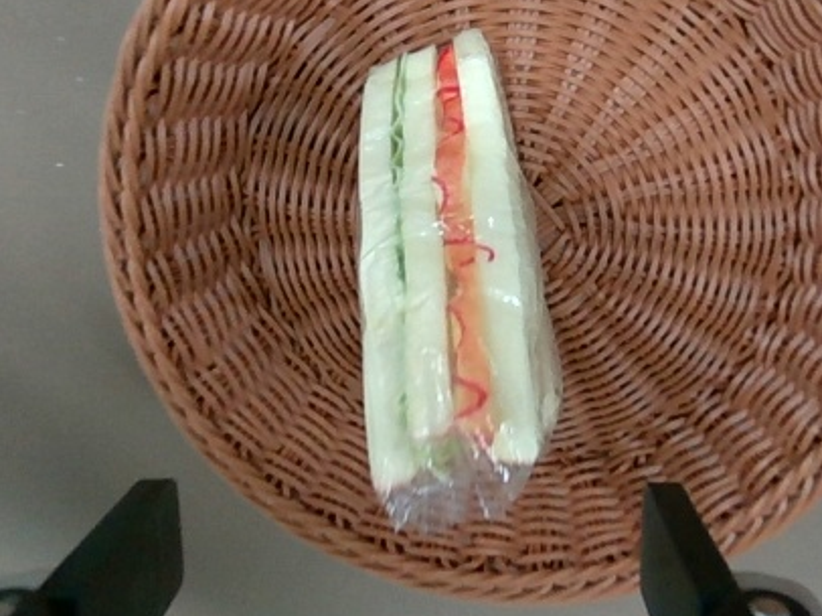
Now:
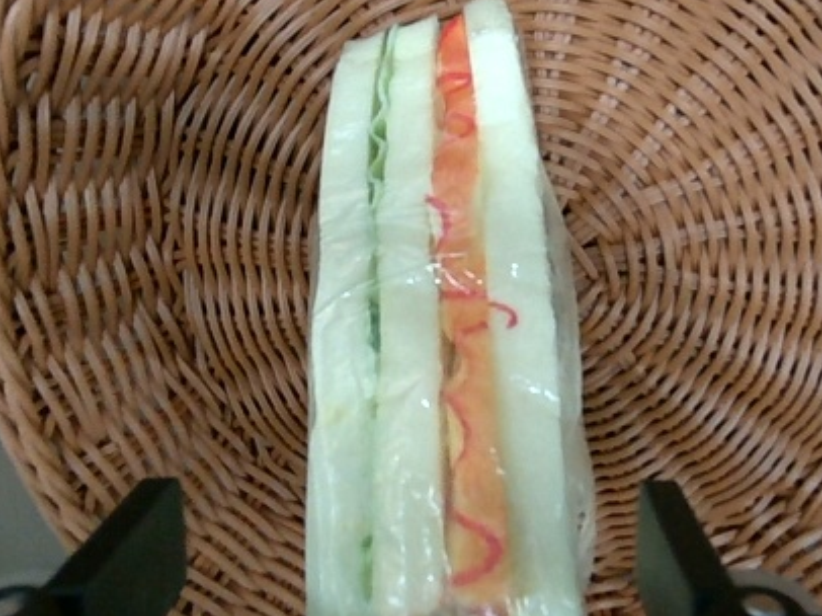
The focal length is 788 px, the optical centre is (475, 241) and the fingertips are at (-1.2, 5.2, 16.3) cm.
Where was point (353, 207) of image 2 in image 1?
[382, 187]
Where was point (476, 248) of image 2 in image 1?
[466, 209]
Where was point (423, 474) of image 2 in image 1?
[434, 349]
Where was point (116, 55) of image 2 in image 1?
[207, 86]
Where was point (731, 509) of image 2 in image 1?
[681, 400]
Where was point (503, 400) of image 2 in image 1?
[486, 306]
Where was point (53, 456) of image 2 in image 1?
[179, 376]
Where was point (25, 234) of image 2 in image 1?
[151, 217]
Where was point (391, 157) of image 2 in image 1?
[407, 150]
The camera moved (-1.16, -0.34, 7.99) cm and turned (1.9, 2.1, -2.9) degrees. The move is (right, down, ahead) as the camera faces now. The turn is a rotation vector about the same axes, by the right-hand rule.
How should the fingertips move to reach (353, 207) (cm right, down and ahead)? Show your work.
In image 1: (382, 187)
Lens distortion: small
Without the rotation = (382, 187) rotated by (-1.9, -2.1, 2.9) degrees = (355, 208)
Shift in x = 355 − 353 = 2 px, too small to triangulate
Depth by eye ≈ 17.2 cm
Right of the camera = (x − centre x) × depth ÷ focal length = (353 − 475) × 17.2 ÷ 788 = -2.7 cm
Down from the camera = (y − centre y) × depth ÷ focal length = (207 − 241) × 17.2 ÷ 788 = -0.7 cm
From the fingertips = (right, down, depth) − fingertips = (-2.7, -0.7, 17.2) − (-1.2, 5.2, 16.3) = (-1.5, -5.9, 0.9) cm
Would the fingertips close on that exact spot? no
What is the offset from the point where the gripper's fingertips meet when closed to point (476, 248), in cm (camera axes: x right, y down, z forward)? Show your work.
In image 1: (466, 209)
Lens distortion: small
Without the rotation = (466, 209) rotated by (-1.9, -2.1, 2.9) degrees = (438, 234)
Shift in x = 438 − 476 = -38 px
Pixels from centre = 438 − 475 = -37 px
Depth = (focal length × move right − pixels from centre × move ahead) ÷ shift = (788 × (-1.16) − (-37) × 7.99) ÷ (-38) = (-914.08 − (-295.63)) ÷ (-38) = -618.45 ÷ (-38) = 16.3 cm
Right of the camera = (x − centre x) × depth ÷ focal length = (476 − 475) × 16.3 ÷ 788 = 0.0 cm
Down from the camera = (y − centre y) × depth ÷ focal length = (248 − 241) × 16.3 ÷ 788 = 0.1 cm
From the fingertips = (right, down, depth) − fingertips = (0.0, 0.1, 16.3) − (-1.2, 5.2, 16.3) = (1.2, -5.1, 0.0) cm
Would the fingertips close on that exact spot? no
